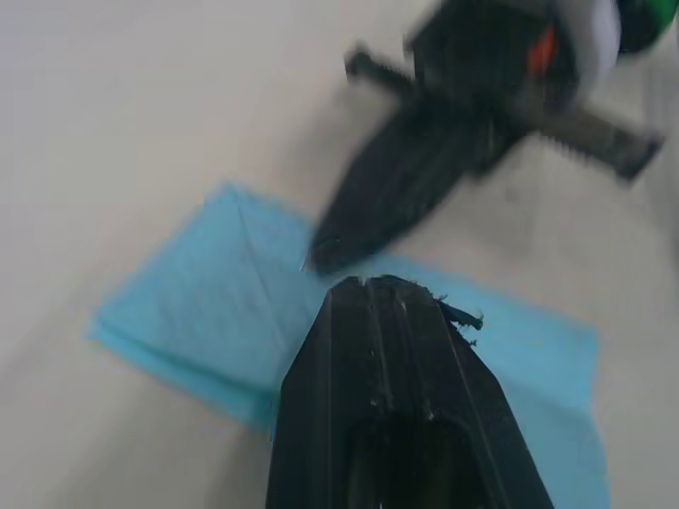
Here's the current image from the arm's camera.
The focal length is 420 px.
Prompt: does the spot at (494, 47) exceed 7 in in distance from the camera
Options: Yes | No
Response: No

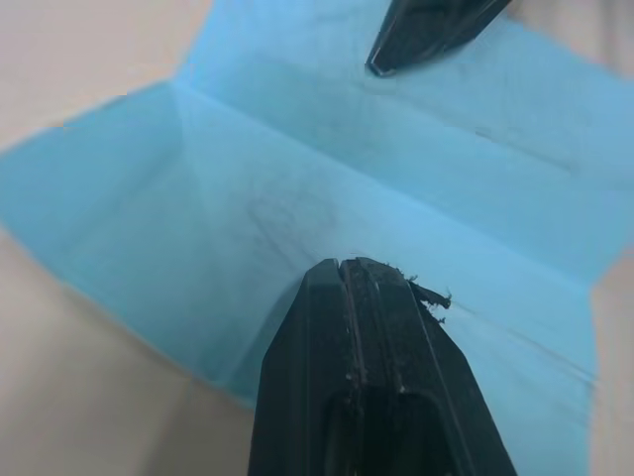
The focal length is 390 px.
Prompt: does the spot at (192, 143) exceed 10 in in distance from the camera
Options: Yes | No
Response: No

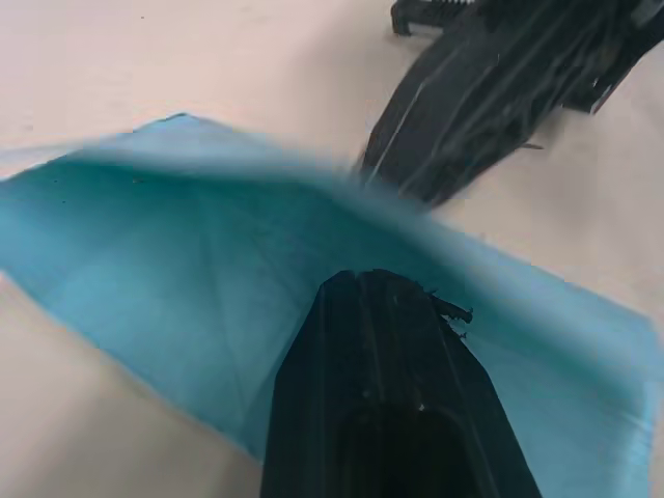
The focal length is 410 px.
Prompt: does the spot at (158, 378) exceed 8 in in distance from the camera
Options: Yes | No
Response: No

